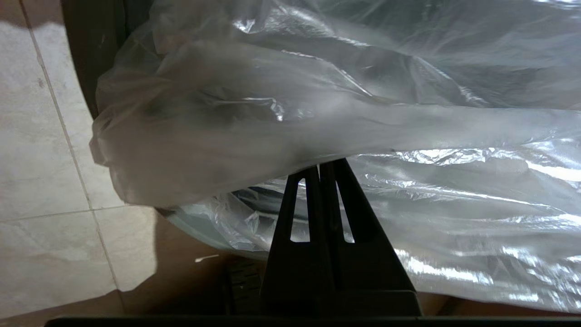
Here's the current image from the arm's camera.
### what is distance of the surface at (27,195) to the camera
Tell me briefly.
About 40.3 cm.

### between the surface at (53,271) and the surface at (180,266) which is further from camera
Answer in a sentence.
The surface at (180,266) is further.

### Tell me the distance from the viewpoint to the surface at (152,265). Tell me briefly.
Estimated at 55.5 cm.

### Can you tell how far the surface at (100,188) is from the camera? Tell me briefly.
Approximately 43.5 cm.

